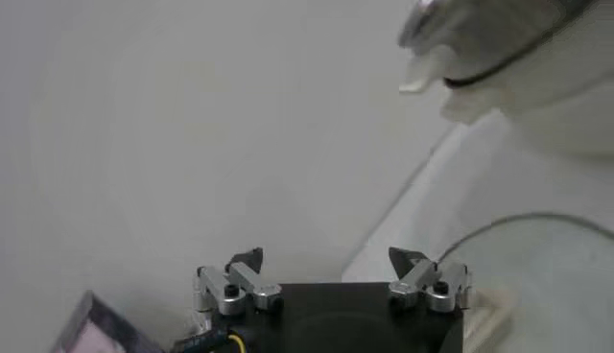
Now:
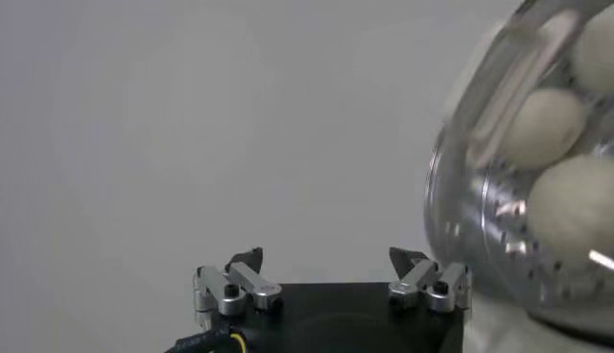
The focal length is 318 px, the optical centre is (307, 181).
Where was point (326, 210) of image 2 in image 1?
[319, 73]
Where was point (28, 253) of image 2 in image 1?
[41, 52]
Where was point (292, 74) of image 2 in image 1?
out of view
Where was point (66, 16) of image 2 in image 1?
out of view
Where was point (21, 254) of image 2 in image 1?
[34, 52]
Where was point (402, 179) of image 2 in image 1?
[394, 58]
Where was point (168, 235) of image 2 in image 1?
[171, 65]
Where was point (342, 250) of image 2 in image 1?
[326, 115]
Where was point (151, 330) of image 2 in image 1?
[139, 154]
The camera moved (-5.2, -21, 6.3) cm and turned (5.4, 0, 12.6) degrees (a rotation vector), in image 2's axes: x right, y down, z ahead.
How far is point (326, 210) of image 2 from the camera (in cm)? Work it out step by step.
In image 1: (319, 73)
Lens distortion: small
With the camera's turn undone = (319, 73) rotated by (-5.4, 0, -12.6) degrees = (299, 105)
Disparity in y = 105 - 210 = -105 px
Pixels from centre = 105 - 181 = -76 px
Depth = (focal length * move down - pixels from centre * move ahead) / disparity = (318 * (-21) - (-76) * 6.3) / (-105) = (-6678 - (-478.8)) / (-105) = -6199.2 / (-105) = 59.0 cm
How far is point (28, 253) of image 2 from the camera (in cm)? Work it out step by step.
In image 1: (41, 52)
Lens distortion: small
With the camera's turn undone = (41, 52) rotated by (-5.4, 0, -12.6) degrees = (29, 144)
Disparity in y = 144 - 253 = -109 px
Pixels from centre = 144 - 181 = -37 px
Depth = (focal length * move down - pixels from centre * move ahead) / disparity = (318 * (-21) - (-37) * 6.3) / (-109) = (-6678 - (-233.1)) / (-109) = -6444.9 / (-109) = 59.1 cm
